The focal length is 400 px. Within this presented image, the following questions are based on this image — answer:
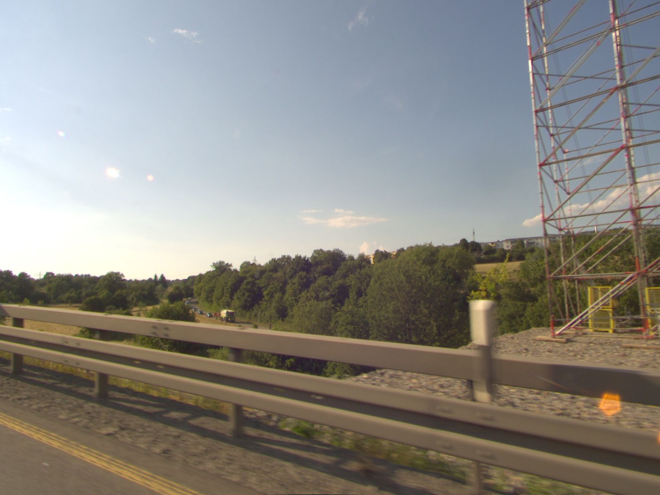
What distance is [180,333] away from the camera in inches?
2428

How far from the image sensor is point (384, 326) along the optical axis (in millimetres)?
31030

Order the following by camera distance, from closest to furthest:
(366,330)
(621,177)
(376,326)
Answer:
(621,177) → (376,326) → (366,330)

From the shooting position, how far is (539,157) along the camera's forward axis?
15.4 meters

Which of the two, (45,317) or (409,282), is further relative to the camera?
(409,282)

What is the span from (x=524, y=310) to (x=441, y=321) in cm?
5126

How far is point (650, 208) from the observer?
13.3 meters

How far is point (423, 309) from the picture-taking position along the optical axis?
2986cm

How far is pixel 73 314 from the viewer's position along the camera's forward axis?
15.2 ft

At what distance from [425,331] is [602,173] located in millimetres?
17372

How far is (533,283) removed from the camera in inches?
3109

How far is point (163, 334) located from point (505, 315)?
195ft

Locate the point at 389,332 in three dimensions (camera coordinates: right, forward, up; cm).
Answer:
(439, 3043, -610)

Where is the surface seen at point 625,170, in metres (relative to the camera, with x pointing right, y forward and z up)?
(11.60, 16.50, 2.91)

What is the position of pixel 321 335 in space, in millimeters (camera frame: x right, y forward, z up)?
(-983, 43367, -9096)

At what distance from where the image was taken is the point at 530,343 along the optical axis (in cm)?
1435

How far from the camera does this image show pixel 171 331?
209ft

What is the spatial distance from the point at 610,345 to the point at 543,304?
6180 cm

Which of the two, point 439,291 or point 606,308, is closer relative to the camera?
point 606,308

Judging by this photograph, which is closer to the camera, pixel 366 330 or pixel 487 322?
pixel 366 330

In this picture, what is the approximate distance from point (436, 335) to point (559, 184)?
16.0m

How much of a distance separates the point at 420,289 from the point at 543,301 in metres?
47.6

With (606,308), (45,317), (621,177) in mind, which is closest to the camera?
(45,317)
